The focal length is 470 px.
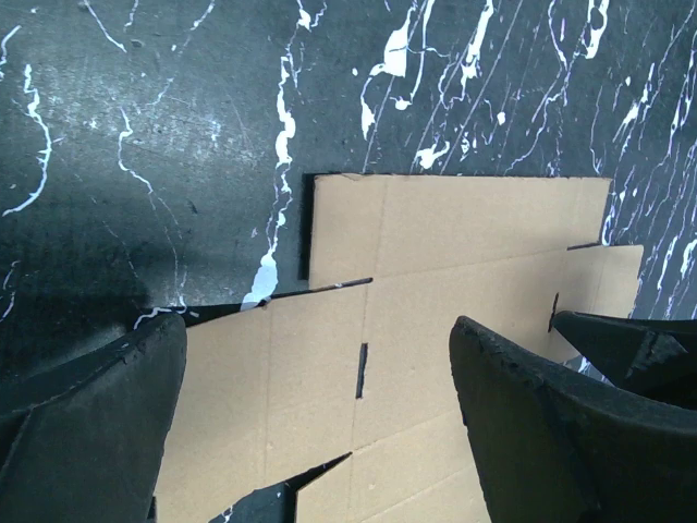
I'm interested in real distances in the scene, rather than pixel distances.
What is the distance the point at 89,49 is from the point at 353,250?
0.121 metres

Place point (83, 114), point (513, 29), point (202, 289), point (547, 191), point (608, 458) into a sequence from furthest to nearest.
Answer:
point (547, 191) → point (513, 29) → point (202, 289) → point (83, 114) → point (608, 458)

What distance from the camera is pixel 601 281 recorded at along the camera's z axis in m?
0.371

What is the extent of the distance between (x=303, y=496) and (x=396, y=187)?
153mm

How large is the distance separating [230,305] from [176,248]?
0.031 meters

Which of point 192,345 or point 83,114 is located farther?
point 192,345

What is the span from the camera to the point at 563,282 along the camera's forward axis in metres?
0.333

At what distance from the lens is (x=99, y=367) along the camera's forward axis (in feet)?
0.304

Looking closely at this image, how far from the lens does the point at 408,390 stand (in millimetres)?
257

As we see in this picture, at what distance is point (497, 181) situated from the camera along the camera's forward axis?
258 mm

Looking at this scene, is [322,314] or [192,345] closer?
[192,345]

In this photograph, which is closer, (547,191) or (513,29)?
(513,29)

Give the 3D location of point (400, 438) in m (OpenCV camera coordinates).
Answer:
(0.029, 0.099, 0.263)

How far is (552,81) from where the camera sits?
267mm

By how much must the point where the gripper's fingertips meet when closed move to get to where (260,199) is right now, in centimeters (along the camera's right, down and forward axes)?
(-2.2, -4.2, 2.3)

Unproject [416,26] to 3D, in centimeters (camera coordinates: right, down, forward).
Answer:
(2.8, -9.7, 19.7)

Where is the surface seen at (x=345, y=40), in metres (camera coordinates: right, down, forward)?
(-0.001, -0.083, 0.178)

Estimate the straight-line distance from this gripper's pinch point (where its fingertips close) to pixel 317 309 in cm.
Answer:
5.3

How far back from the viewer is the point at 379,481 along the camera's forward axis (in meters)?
0.260

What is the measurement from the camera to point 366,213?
0.205m

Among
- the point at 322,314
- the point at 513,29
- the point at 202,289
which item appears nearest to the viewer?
the point at 202,289

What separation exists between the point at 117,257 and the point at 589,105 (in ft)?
0.939

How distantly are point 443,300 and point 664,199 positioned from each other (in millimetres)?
279

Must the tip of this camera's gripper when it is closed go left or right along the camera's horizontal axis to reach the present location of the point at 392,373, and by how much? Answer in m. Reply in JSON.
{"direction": "right", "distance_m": 0.033}

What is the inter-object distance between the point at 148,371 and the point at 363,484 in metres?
0.176

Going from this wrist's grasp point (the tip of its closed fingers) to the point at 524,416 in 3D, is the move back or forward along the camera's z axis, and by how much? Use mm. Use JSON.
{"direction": "back", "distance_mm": 53}

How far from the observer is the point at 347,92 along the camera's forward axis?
18.4 centimetres
